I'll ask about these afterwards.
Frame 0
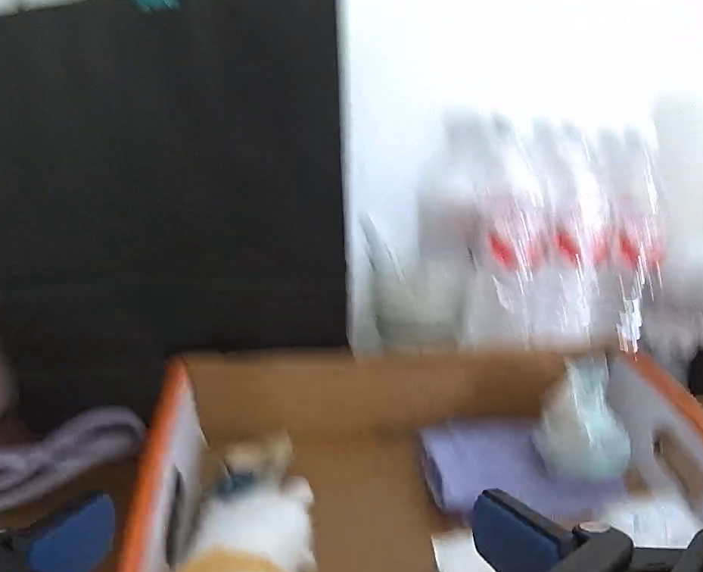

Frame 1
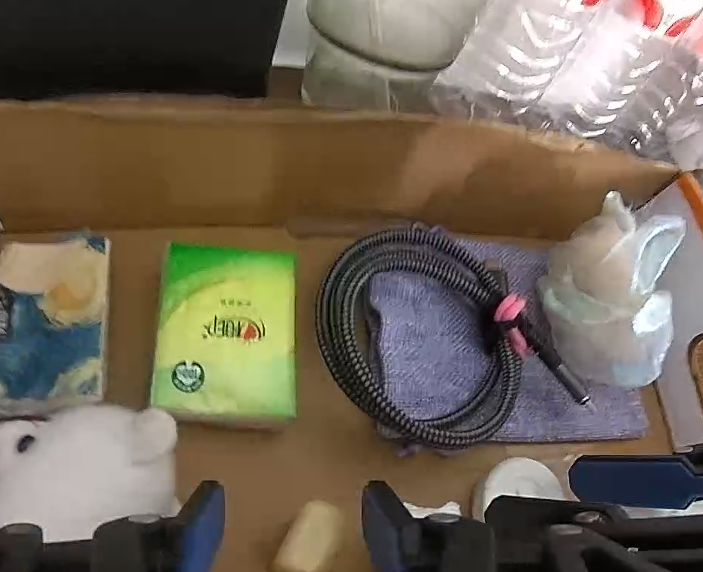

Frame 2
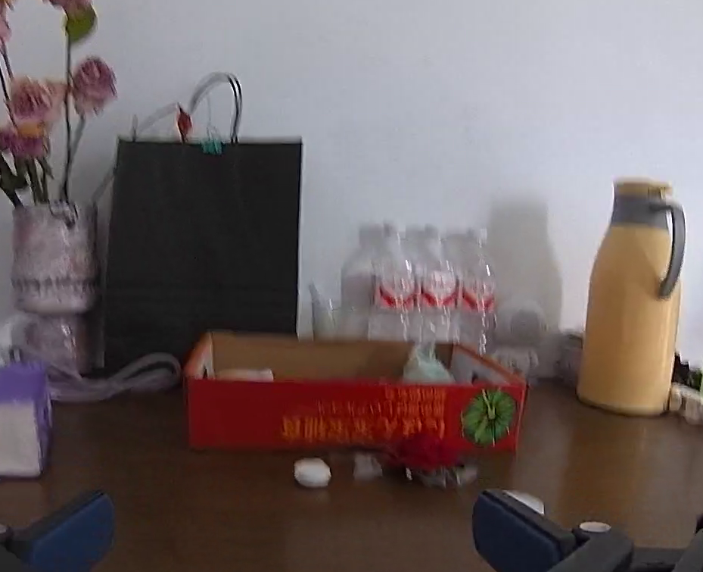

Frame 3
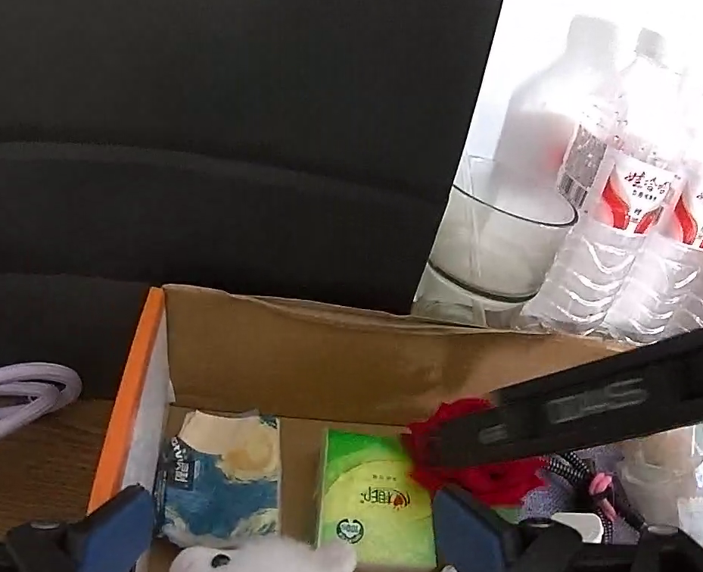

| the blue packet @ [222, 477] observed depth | 8.4in |
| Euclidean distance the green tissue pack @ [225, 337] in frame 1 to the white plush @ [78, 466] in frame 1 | 2.7in |
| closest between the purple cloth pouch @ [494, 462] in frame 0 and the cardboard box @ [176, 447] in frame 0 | The cardboard box |
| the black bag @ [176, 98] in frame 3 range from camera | 7.7in |
